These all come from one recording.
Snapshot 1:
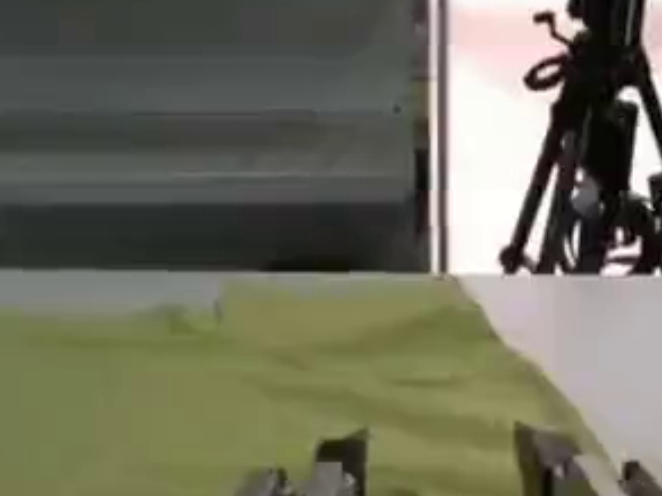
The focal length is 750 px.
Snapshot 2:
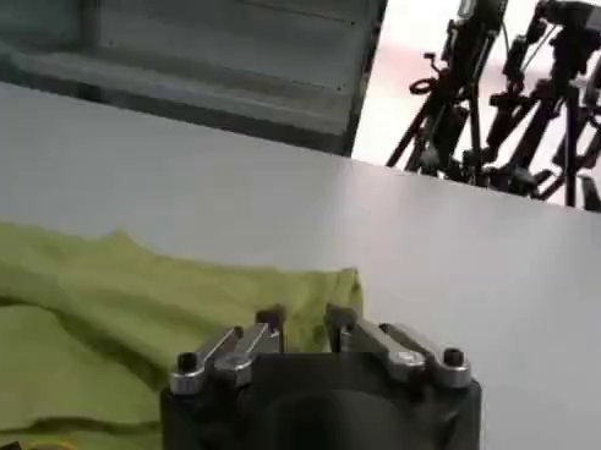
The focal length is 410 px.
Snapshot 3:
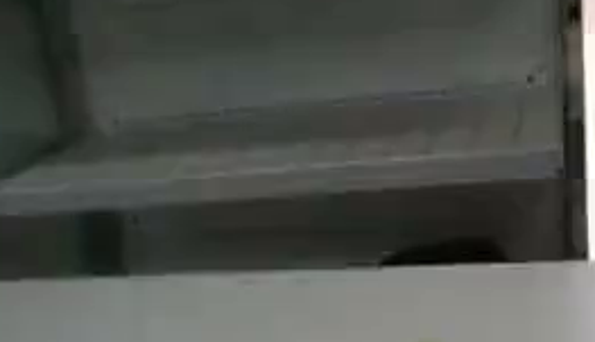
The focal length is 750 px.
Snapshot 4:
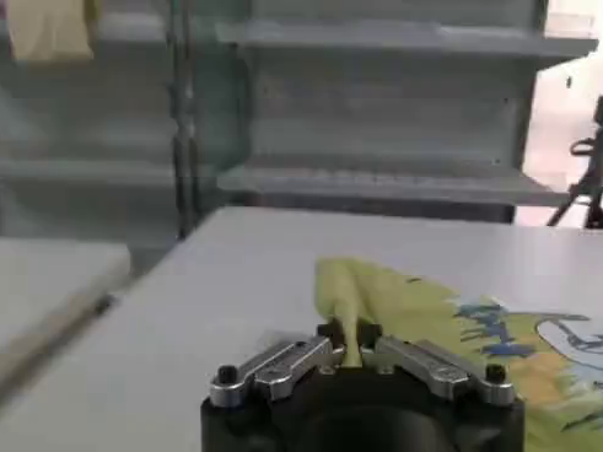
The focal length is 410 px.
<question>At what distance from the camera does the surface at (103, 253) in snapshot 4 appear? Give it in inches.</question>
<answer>16.7</answer>
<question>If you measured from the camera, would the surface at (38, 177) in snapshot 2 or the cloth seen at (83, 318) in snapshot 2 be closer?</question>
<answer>cloth seen at (83, 318) in snapshot 2</answer>
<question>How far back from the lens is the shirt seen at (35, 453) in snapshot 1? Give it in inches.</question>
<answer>13.2</answer>
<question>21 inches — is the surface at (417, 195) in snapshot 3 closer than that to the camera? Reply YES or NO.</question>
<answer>NO</answer>
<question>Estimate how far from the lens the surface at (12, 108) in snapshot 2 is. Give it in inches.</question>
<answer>20.0</answer>
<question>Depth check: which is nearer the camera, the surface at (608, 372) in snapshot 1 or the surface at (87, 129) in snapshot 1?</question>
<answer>surface at (608, 372) in snapshot 1</answer>
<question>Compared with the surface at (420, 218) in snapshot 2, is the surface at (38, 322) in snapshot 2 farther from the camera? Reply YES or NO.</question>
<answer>NO</answer>
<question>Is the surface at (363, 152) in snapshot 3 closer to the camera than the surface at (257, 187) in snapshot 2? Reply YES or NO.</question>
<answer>NO</answer>
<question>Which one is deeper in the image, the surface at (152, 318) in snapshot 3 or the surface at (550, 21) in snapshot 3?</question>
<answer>surface at (550, 21) in snapshot 3</answer>
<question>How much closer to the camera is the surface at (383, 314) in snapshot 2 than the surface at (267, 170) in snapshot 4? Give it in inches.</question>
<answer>35.1</answer>
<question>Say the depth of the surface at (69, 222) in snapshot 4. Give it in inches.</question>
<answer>60.4</answer>
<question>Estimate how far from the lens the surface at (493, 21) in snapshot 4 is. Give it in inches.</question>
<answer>49.4</answer>
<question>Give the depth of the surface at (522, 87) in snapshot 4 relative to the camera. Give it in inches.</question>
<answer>49.6</answer>
